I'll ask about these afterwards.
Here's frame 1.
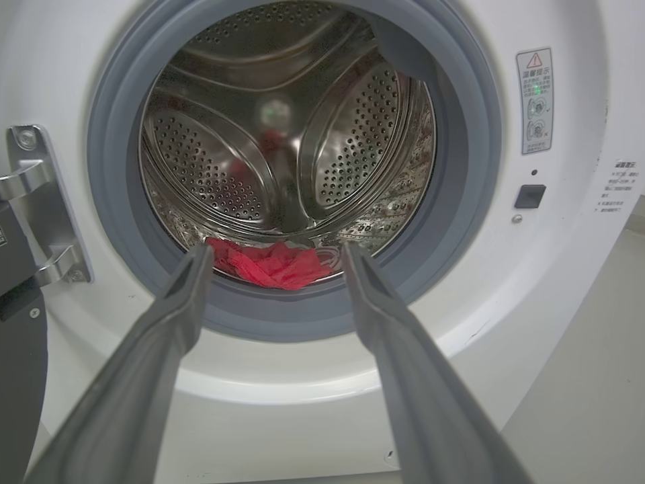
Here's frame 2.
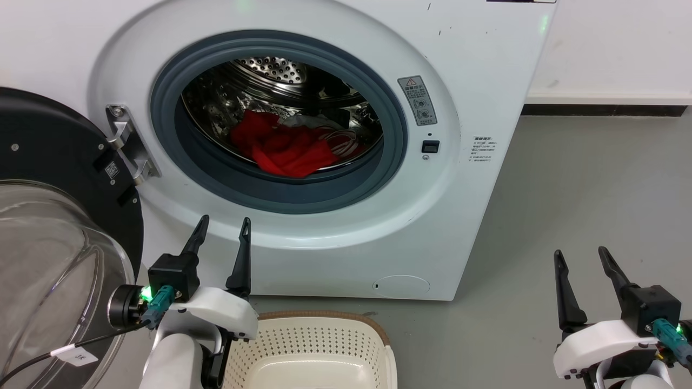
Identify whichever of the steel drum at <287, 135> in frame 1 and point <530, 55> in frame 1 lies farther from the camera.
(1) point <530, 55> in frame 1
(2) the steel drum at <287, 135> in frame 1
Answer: (2) the steel drum at <287, 135> in frame 1
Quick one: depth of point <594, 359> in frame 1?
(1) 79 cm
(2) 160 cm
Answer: (1) 79 cm
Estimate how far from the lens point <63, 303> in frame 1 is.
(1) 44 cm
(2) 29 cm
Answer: (2) 29 cm
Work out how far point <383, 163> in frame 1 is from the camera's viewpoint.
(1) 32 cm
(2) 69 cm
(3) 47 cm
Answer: (2) 69 cm
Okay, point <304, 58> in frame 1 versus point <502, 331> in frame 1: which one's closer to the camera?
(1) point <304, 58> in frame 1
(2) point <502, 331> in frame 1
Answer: (2) point <502, 331> in frame 1
